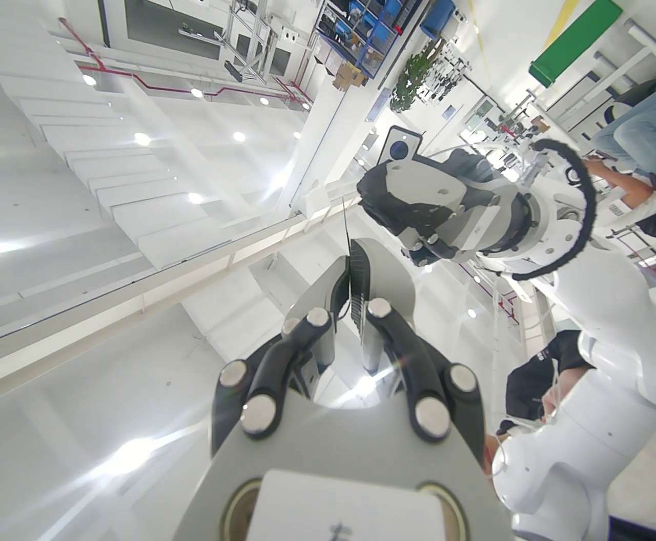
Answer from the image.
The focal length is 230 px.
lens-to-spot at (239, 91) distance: 5.5 m
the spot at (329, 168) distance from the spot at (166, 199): 3.3 m
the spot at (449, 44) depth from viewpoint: 4.7 m
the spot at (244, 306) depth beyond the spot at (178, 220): 1.0 m
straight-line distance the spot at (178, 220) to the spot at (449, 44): 6.2 m
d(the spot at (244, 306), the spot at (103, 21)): 5.0 m
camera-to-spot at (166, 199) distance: 3.8 m
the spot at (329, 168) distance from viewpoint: 5.5 m
